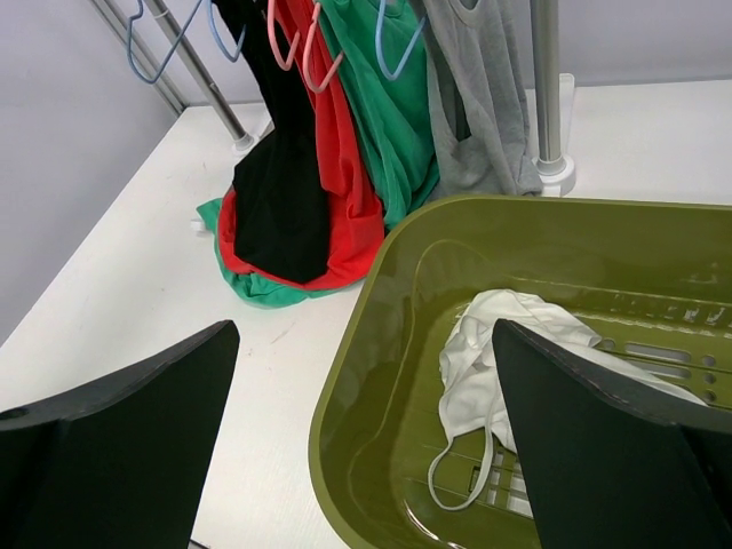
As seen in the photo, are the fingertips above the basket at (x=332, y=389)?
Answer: yes
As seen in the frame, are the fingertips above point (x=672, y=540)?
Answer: yes
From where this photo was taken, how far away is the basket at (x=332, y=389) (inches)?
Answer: 12.3 inches
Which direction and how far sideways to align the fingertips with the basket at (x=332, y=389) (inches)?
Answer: 0.9 inches to the left
